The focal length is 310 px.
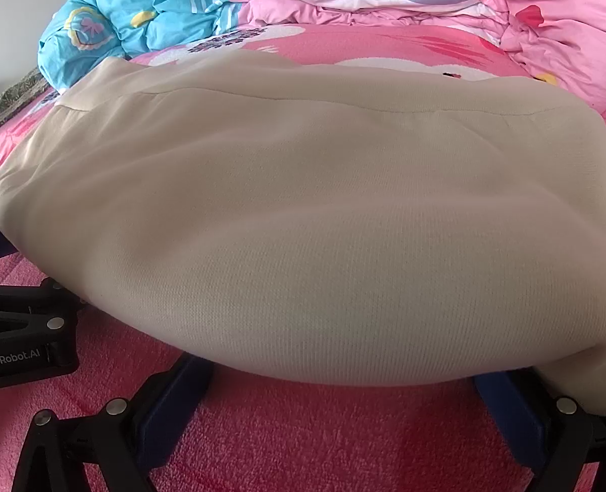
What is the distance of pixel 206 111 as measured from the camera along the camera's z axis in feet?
0.472

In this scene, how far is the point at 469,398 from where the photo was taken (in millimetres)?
93

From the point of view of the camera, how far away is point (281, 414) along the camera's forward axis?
98 millimetres

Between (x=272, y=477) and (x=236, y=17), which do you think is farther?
(x=236, y=17)

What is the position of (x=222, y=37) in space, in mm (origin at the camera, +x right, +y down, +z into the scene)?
(-187, -445, 543)

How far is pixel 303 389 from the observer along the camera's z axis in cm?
10.3

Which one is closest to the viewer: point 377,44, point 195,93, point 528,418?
point 528,418

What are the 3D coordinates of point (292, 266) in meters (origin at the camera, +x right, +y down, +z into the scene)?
(-0.002, 0.005, 0.073)

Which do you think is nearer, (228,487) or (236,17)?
(228,487)

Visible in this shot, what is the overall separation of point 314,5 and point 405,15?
0.670 ft

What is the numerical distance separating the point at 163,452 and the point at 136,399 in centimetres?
1.8

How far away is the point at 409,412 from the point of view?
93 mm

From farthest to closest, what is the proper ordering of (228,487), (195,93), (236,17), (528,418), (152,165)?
1. (236,17)
2. (195,93)
3. (152,165)
4. (228,487)
5. (528,418)

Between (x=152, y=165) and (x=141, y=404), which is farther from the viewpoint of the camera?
(x=152, y=165)

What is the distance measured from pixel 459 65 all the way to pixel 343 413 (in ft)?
1.318

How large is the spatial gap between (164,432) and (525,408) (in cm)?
10.4

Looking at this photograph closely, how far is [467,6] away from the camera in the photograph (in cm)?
44.2

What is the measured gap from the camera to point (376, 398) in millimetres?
98

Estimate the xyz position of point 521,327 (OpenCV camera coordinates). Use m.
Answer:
(0.050, 0.019, 0.057)

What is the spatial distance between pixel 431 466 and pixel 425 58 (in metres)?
0.413

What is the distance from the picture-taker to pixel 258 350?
0.071m

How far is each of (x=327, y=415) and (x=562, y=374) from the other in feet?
0.261

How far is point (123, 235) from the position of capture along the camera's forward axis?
9.1cm
